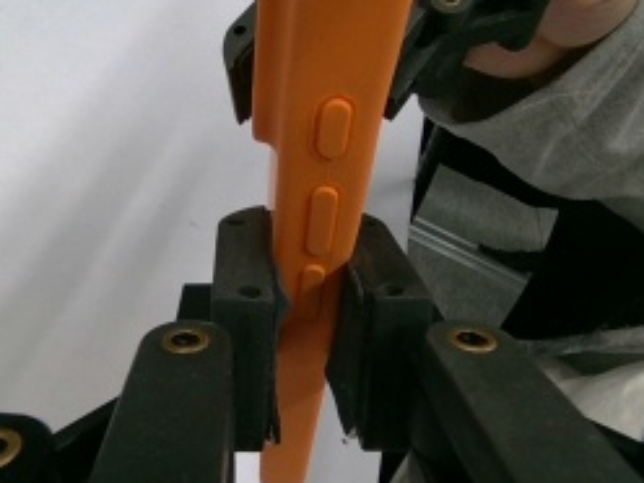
From the camera, how far is the orange phone case at (333, 102), in inches? Roughly is fine. Leave out the unit.
3

Give me the depth of the surface at (489, 393). Use inches. Roughly is fine. Leave out the unit.
3

Report the depth value at the surface at (562, 175). Use inches. Roughly is fine. Leave out the unit.
11

